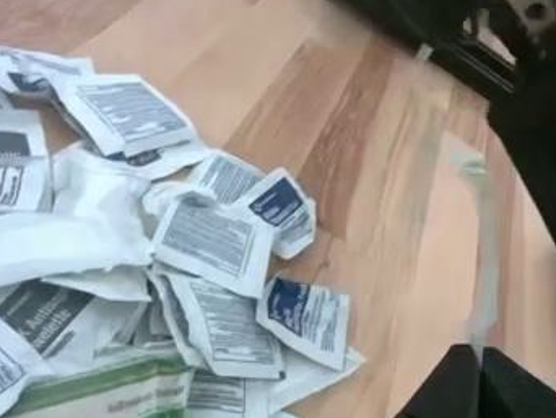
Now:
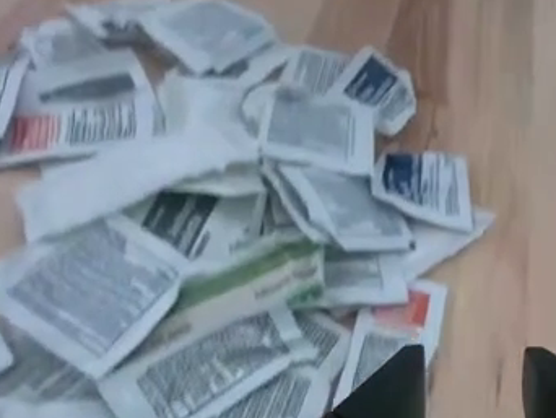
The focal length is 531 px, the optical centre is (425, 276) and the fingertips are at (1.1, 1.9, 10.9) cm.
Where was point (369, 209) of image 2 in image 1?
[249, 333]
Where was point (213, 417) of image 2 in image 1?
out of view
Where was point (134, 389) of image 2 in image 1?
out of view
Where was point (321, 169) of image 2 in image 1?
[209, 284]
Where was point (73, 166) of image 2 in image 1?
out of view
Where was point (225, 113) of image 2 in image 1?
[123, 203]
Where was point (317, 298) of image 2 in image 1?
out of view
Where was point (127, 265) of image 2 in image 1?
out of view
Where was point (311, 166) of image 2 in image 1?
[200, 279]
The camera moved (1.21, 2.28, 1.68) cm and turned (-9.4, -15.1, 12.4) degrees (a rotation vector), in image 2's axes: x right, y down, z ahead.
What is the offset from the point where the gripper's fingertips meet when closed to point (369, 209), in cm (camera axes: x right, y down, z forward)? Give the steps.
In image 1: (249, 333)
Lens distortion: small
With the camera's turn undone = (249, 333) rotated by (9.4, 15.1, -12.4) degrees = (401, 265)
Shift in y = 265 − 209 = 56 px
Pixels from centre = 265 − 276 = -11 px
Depth = (focal length × move down − pixels from centre × move ahead) / shift = (531 × 2.28 − (-11) × 1.68) / 56 = (1210.68 − (-18.48)) / 56 = 1229.16 / 56 = 21.9 cm
Right of the camera = (x − centre x) × depth / focal length = (369 − 425) × 21.9 / 531 = -2.3 cm
Down from the camera = (y − centre y) × depth / focal length = (209 − 276) × 21.9 / 531 = -2.8 cm
From the fingertips = (right, down, depth) − fingertips = (-2.3, -2.8, 21.9) − (1.1, 1.9, 10.9) = (-3.4, -4.7, 11.0) cm
Would closing now pinch that exact spot? no
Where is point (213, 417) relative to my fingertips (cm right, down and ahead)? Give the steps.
In image 1: out of view, so can't triangulate
Depth ≈ 16.3 cm
Right of the camera = (x − centre x) × depth / focal length = (213 − 425) × 16.3 / 531 = -6.5 cm
Down from the camera = (y − centre y) × depth / focal length = (417 − 276) × 16.3 / 531 = 4.3 cm
From the fingertips = (right, down, depth) − fingertips = (-6.5, 4.3, 16.3) − (1.1, 1.9, 10.9) = (-7.6, 2.4, 5.4) cm
Would closing now pinch that exact spot? no
